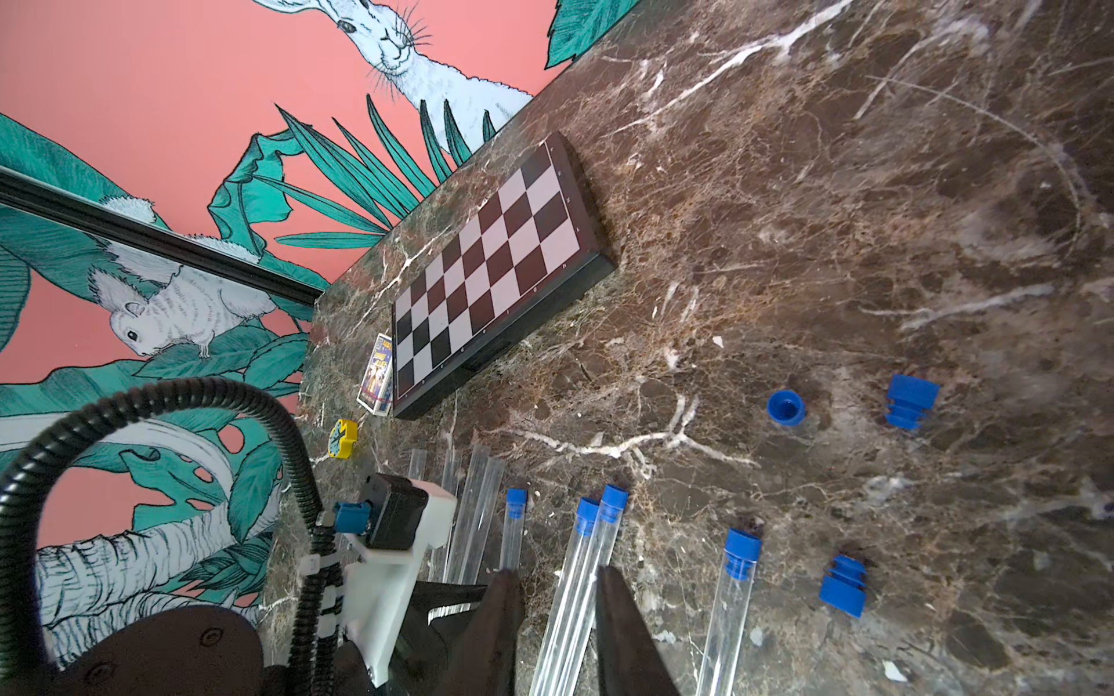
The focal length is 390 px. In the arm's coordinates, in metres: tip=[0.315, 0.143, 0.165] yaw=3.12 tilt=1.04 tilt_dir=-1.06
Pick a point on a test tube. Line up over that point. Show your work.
Test tube: at (744, 547)
Going straight down, the gripper lands at: (739, 553)
Gap right in the image ≈ 0.002 m
Gap up in the image ≈ 0.002 m
Image right, in the arm's axes = (cos(yaw), sin(yaw)) = (cos(3.12), sin(3.12)) = (-1.000, 0.022)
Image up, in the arm's axes = (-sin(yaw), cos(yaw)) = (-0.022, -1.000)
Move = gap right · image right + gap up · image up = 0.002 · (-1.000, 0.022) + 0.002 · (-0.022, -1.000) = (-0.002, -0.002) m
New position = tip + move = (0.315, 0.143) + (-0.002, -0.002) = (0.313, 0.141) m
Distance to move = √((-0.002)² + (-0.002)²) = 0.003 m
Lined up already (within 0.02 m)? 0.003 < 0.02, so yes
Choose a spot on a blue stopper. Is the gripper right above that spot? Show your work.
Blue stopper: at (914, 392)
Going straight down, the gripper lands at: (739, 553)
Gap right in the image ≈ 0.082 m
Gap up in the image ≈ 0.062 m
Image right, in the arm's axes = (cos(yaw), sin(yaw)) = (cos(3.12), sin(3.12)) = (-1.000, 0.022)
Image up, in the arm's axes = (-sin(yaw), cos(yaw)) = (-0.022, -1.000)
Move = gap right · image right + gap up · image up = 0.082 · (-1.000, 0.022) + 0.062 · (-0.022, -1.000) = (-0.083, -0.060) m
New position = tip + move = (0.315, 0.143) + (-0.083, -0.060) = (0.232, 0.083) m
Distance to move = √((-0.083)² + (-0.060)²) = 0.102 m
Lined up (within 0.02 m)? 0.102 ≥ 0.02, so no
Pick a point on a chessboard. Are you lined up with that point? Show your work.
Chessboard: at (524, 257)
Going straight down, the gripper lands at: (739, 553)
Gap right in the image ≈ -0.137 m
Gap up in the image ≈ 0.212 m
Image right, in the arm's axes = (cos(yaw), sin(yaw)) = (cos(3.12), sin(3.12)) = (-1.000, 0.022)
Image up, in the arm's axes = (-sin(yaw), cos(yaw)) = (-0.022, -1.000)
Move = gap right · image right + gap up · image up = -0.137 · (-1.000, 0.022) + 0.212 · (-0.022, -1.000) = (0.132, -0.215) m
New position = tip + move = (0.315, 0.143) + (0.132, -0.215) = (0.447, -0.072) m
Distance to move = √(0.132² + (-0.215)²) = 0.252 m
Lined up (within 0.02 m)? 0.252 ≥ 0.02, so no
